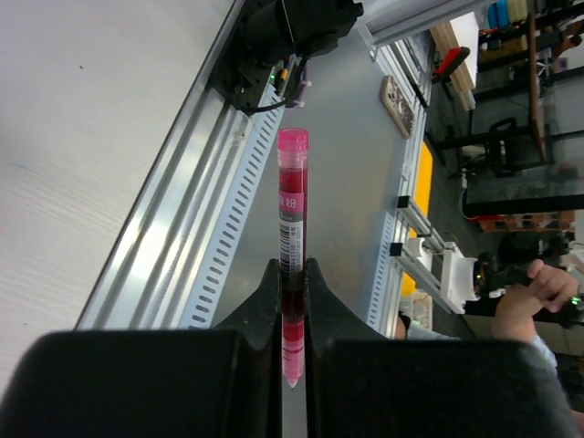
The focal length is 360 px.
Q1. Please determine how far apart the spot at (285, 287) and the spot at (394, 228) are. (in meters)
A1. 0.699 meters

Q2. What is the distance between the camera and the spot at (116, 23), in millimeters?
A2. 332 millimeters

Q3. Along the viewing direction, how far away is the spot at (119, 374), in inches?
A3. 1.3 inches

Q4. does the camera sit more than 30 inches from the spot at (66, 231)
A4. no

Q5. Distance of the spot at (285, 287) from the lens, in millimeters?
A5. 110 millimeters

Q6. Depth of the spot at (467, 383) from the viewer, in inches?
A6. 1.2 inches

